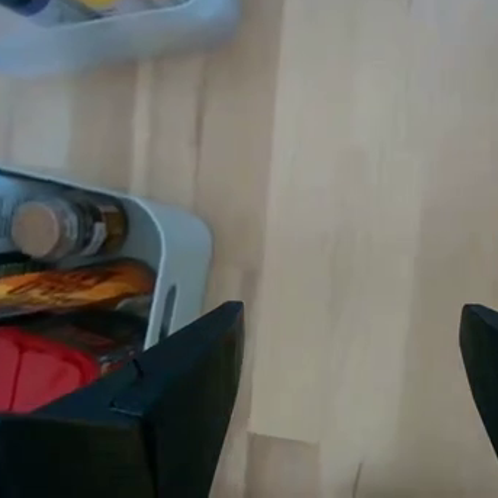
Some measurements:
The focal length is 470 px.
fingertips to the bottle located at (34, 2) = 9.8 inches.
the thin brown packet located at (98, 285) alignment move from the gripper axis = 4.8 inches left, then 2.0 inches down.
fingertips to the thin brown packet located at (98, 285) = 7.2 inches.
